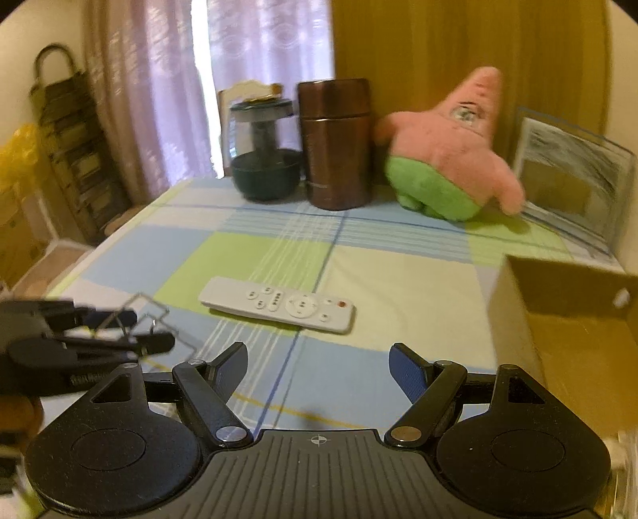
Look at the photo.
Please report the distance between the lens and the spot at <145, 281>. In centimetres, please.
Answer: About 32.2 cm
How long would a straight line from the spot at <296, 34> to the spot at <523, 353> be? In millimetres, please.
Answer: About 1416 mm
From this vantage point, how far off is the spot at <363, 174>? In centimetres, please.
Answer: About 41.4 cm
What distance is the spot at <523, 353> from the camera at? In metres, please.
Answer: About 0.157 m
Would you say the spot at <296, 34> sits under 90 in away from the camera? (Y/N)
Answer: Y
